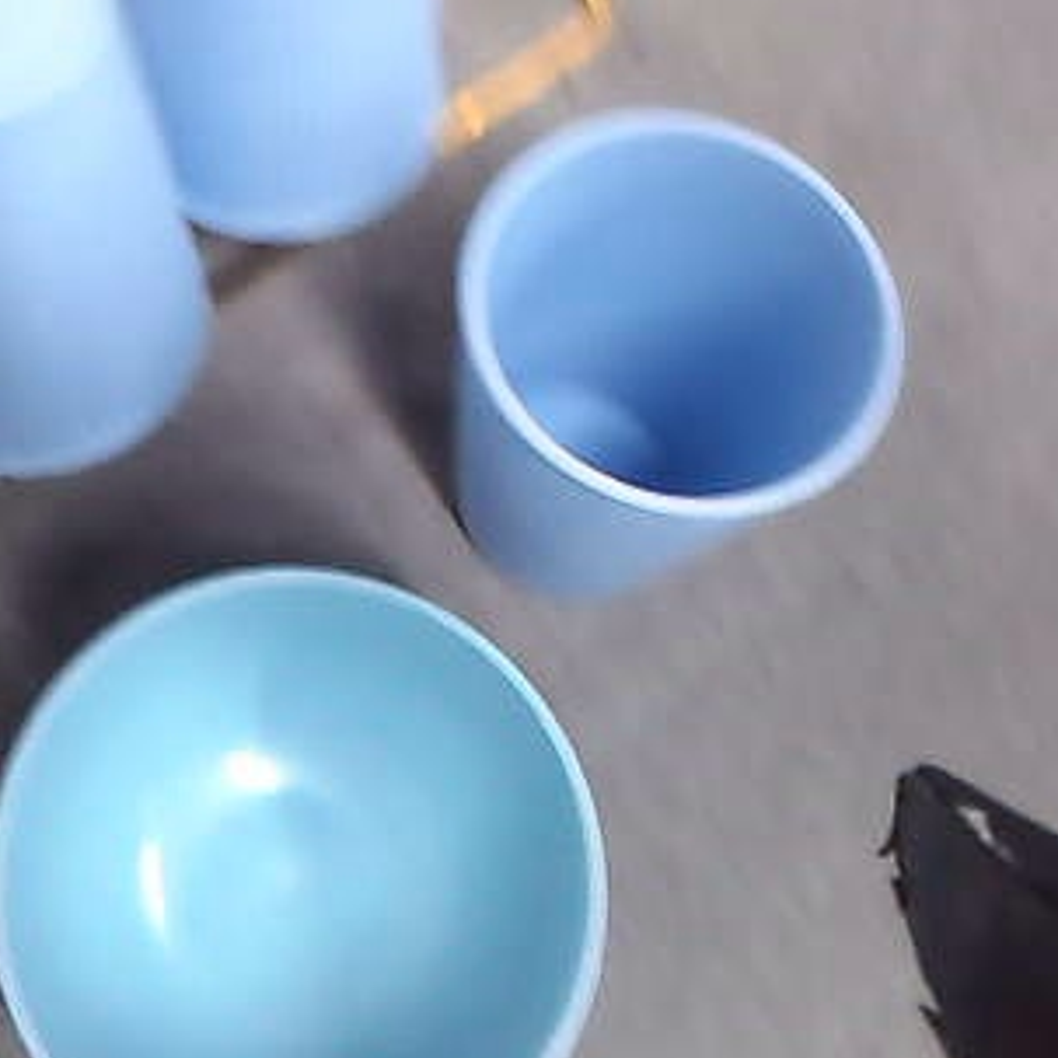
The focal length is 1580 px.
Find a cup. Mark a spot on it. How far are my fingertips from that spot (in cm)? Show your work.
Where the fingertips would meet: pixel (314, 826), depth: about 12.3 cm
Cup: pixel (682, 322), depth: about 36.8 cm
Forward = object depth - fingertip depth = 36.8 - 12.3 = 24.5 cm
Right of the fingertips: about 8.7 cm
Down from the fingertips: about -5.8 cm
Distance = sqrt(forward^2 + right^2 + down^2) = sqrt(24.5^2 + 8.7^2 + (-5.8)^2) = 26.6 cm
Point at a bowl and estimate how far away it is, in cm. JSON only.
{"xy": [295, 843], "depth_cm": 36.0}
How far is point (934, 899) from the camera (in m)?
0.11
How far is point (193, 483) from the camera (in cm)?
40.0
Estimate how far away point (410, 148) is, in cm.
37.7
